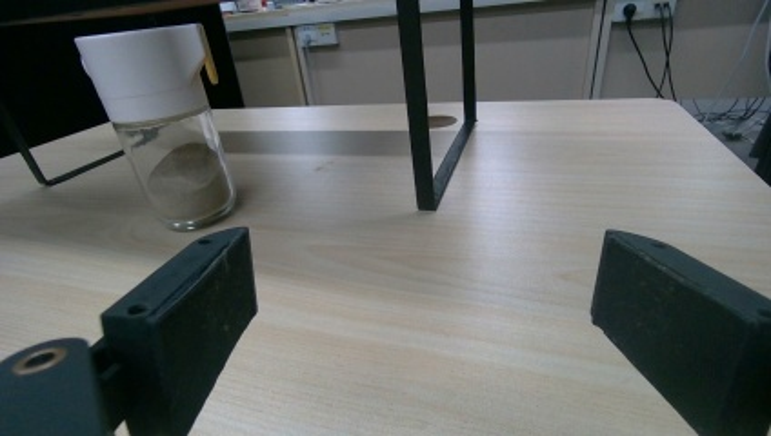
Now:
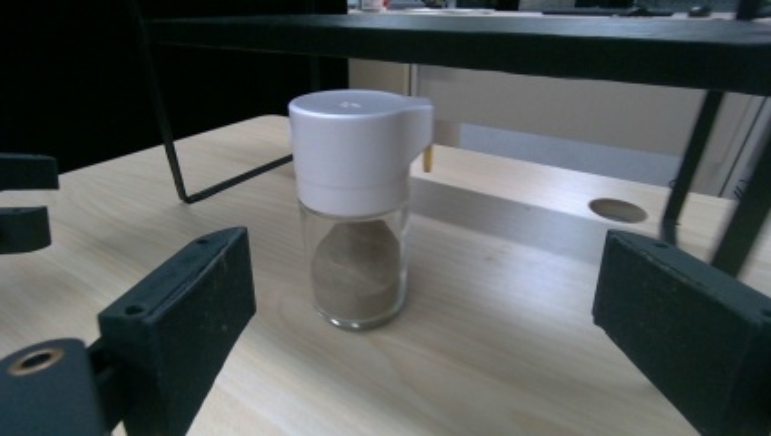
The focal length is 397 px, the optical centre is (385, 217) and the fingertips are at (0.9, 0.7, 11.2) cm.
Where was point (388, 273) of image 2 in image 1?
[208, 174]
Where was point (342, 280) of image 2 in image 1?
[171, 187]
